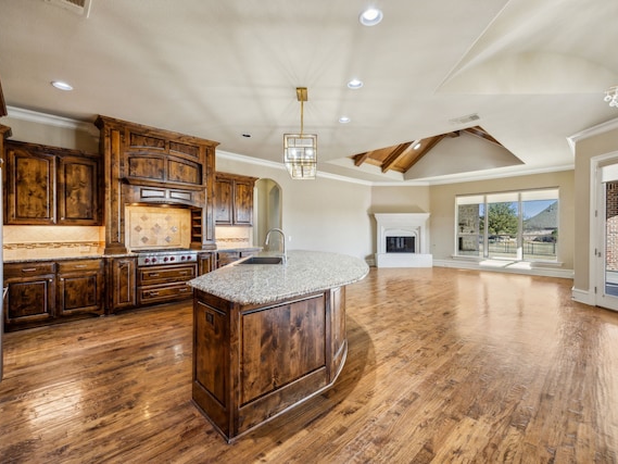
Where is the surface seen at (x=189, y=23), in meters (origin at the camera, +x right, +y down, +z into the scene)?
(-0.94, -1.65, 2.30)

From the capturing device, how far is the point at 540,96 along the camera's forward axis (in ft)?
11.3

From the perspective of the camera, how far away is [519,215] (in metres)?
7.76

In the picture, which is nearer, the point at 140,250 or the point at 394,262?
the point at 140,250

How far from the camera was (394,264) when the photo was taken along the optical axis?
29.3ft

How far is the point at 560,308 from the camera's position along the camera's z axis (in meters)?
4.32

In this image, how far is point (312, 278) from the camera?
2034 millimetres

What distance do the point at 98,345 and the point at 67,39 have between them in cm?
292

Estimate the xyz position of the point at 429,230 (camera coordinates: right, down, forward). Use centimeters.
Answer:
(409, -4, 942)

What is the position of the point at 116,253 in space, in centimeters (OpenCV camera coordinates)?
(-273, 31, 422)

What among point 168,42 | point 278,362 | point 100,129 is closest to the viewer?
point 278,362

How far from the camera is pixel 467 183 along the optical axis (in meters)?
8.67

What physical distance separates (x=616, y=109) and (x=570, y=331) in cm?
312

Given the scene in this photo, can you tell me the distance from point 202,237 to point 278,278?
3493 mm

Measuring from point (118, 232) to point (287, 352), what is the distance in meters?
3.58

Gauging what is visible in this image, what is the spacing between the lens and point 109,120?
414 centimetres

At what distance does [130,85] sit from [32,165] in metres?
1.84

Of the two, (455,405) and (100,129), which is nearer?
(455,405)

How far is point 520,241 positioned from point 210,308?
8872mm

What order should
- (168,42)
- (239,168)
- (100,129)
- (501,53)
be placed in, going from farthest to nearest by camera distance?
(239,168)
(100,129)
(501,53)
(168,42)

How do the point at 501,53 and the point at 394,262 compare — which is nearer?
the point at 501,53

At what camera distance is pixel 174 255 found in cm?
464

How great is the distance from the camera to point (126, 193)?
435 cm
